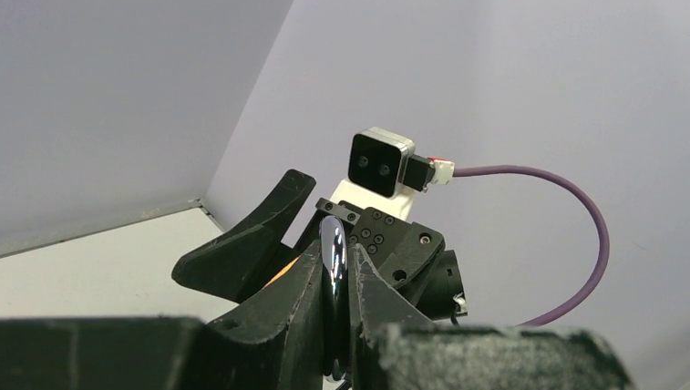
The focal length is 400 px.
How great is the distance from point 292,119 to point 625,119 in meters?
0.630

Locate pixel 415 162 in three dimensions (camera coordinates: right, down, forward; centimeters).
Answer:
(5.0, -2.3, 28.3)

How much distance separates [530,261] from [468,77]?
350 mm

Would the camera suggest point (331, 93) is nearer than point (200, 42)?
No

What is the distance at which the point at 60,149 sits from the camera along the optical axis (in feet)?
2.165

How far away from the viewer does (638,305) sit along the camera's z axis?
64.1cm

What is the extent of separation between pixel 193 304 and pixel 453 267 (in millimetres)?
626

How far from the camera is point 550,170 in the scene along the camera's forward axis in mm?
665

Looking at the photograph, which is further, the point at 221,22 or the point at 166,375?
the point at 221,22

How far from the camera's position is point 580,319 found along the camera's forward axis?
68.4 cm

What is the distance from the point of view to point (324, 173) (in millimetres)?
878

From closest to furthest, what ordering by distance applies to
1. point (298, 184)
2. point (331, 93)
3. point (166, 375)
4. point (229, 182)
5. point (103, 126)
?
point (166, 375), point (298, 184), point (103, 126), point (331, 93), point (229, 182)

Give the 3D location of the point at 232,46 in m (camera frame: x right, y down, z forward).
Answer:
(-0.223, -0.296, 0.794)

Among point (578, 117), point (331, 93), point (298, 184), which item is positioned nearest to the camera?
point (298, 184)

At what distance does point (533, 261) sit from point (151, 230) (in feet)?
2.604

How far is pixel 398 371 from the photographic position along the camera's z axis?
31mm

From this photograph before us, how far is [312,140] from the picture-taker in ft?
2.883

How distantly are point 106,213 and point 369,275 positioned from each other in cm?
89.5

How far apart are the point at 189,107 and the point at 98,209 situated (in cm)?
27.9

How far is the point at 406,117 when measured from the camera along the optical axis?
76.8cm

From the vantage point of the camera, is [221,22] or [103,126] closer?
[103,126]

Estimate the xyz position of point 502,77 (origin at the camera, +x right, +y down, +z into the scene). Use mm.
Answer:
(272, -202, 677)

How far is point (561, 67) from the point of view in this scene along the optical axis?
63.2cm
